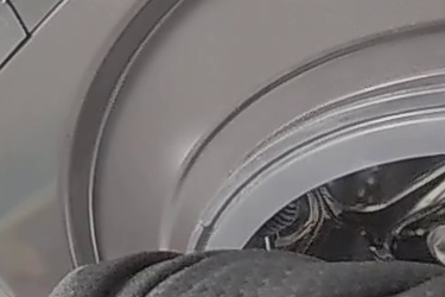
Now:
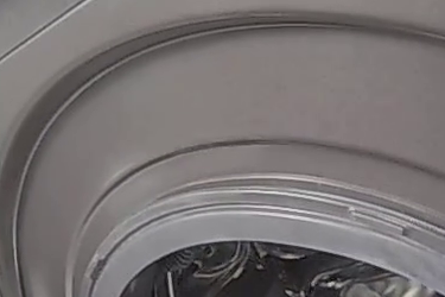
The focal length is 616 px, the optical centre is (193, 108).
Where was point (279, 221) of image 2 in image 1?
[434, 127]
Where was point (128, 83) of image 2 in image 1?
out of view
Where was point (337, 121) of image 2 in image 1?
out of view
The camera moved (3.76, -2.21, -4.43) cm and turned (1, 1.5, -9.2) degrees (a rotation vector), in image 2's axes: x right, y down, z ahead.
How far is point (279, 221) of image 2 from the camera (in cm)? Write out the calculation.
Match in image 1: (434, 127)
Lens distortion: too large to triangulate
Estimated depth ≈ 22.9 cm
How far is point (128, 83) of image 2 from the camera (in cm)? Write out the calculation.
Match in image 1: out of view, so can't triangulate
Estimated depth ≈ 25.1 cm
